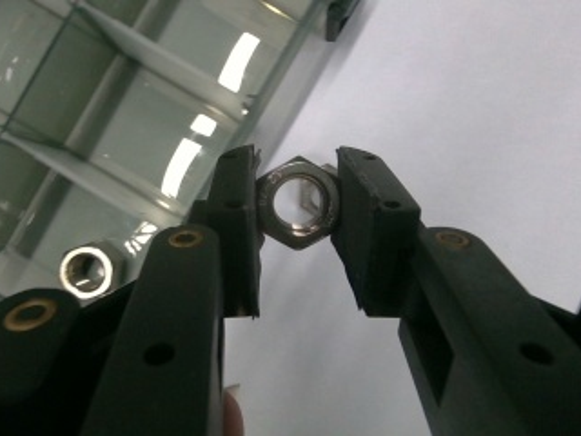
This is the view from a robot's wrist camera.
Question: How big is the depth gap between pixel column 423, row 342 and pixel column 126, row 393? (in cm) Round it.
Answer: 3

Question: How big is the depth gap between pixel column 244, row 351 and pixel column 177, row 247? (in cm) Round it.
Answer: 9

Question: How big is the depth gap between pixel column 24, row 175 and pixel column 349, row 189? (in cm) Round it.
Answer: 4

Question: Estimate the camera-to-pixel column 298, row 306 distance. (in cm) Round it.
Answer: 17

